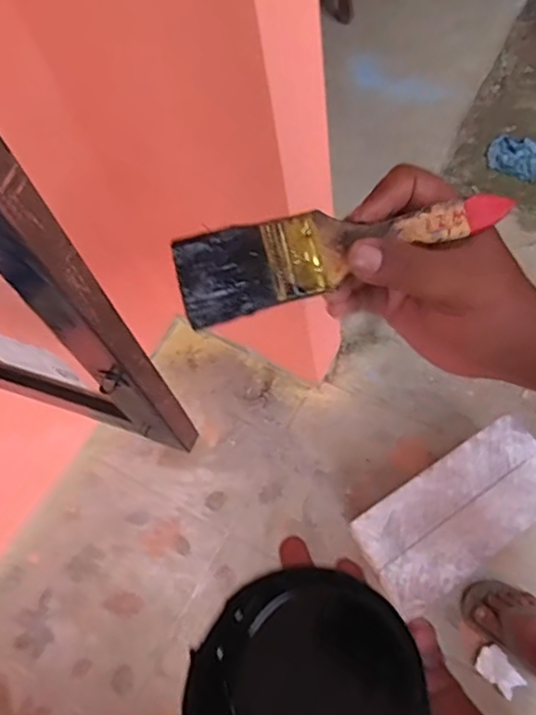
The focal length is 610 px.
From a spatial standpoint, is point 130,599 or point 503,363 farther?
point 130,599

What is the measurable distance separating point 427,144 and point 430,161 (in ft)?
0.17

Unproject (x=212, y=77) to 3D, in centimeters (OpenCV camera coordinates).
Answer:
(-7.6, -39.1, 81.2)

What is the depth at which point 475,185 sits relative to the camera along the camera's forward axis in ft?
5.56

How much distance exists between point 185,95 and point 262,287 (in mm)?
665

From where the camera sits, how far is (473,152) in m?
1.74

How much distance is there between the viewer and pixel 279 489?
1.36m

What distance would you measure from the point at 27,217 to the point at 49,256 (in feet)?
0.14

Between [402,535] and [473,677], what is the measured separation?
0.30 meters

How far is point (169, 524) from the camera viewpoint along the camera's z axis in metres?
1.38

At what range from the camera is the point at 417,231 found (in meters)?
0.30

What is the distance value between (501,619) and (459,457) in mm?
297

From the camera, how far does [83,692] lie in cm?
125.3

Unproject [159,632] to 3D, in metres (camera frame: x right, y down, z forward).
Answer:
(-0.205, 0.523, 1.280)

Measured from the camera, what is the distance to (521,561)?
1231mm

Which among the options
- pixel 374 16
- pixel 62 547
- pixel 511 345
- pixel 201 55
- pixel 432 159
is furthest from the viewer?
pixel 374 16

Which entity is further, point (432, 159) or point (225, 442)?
point (432, 159)

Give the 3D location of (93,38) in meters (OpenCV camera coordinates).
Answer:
(-0.241, -0.443, 0.815)

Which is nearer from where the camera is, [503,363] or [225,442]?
[503,363]

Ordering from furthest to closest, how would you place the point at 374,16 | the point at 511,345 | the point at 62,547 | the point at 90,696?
the point at 374,16 > the point at 62,547 > the point at 90,696 > the point at 511,345

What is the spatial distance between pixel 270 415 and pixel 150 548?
0.37 m

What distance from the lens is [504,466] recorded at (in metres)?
1.14

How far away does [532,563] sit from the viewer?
1226 millimetres
